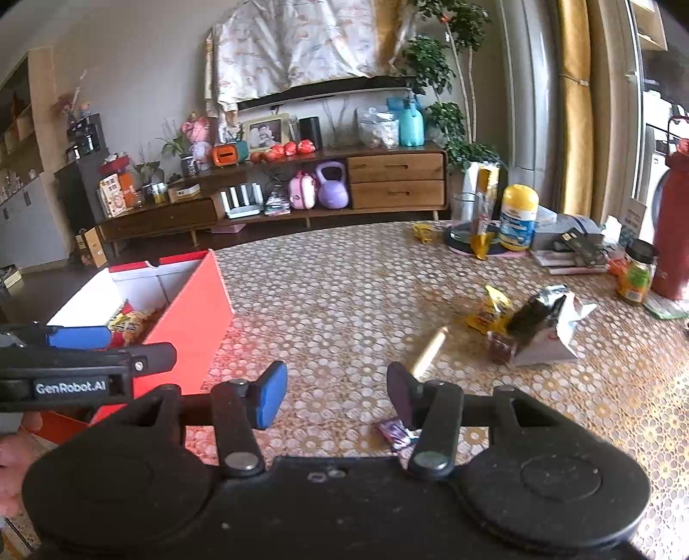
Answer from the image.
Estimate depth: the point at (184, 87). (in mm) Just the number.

1646

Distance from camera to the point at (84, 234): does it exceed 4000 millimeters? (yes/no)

No

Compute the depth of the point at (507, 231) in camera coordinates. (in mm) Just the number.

477

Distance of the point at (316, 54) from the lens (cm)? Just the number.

138

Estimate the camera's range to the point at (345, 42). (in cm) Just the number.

134

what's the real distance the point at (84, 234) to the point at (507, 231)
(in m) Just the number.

2.66

